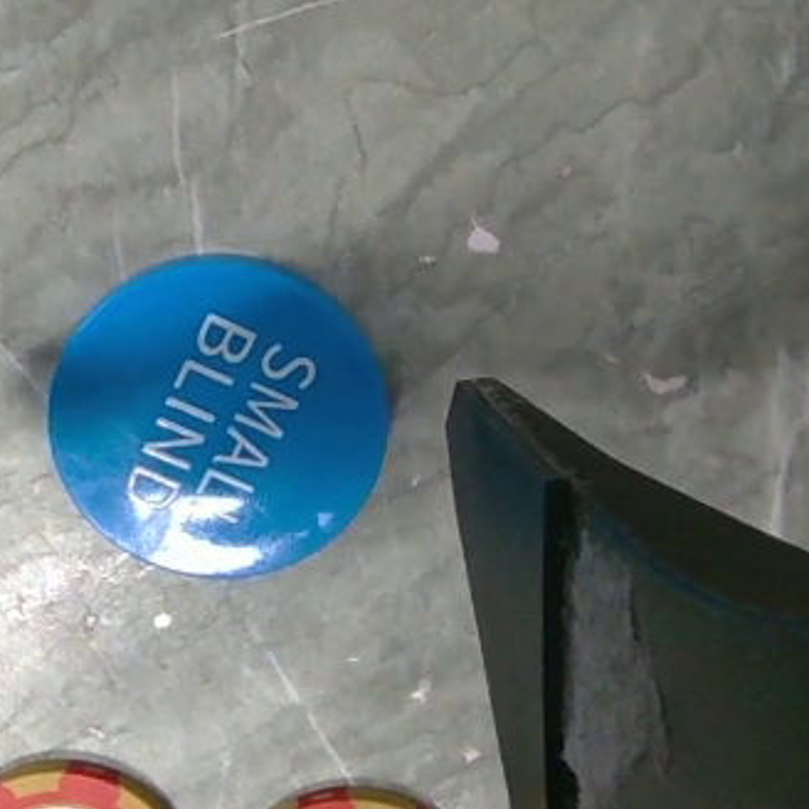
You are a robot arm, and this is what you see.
(1) Where along the depth axis is the blue disc near column 220, row 410, counting from the camera, in centimeters?
Solution: Approx. 15.5 centimeters
(2) gripper aperture needed for the blue disc near column 220, row 410, in centimeters?
Solution: Approx. 4.9 centimeters
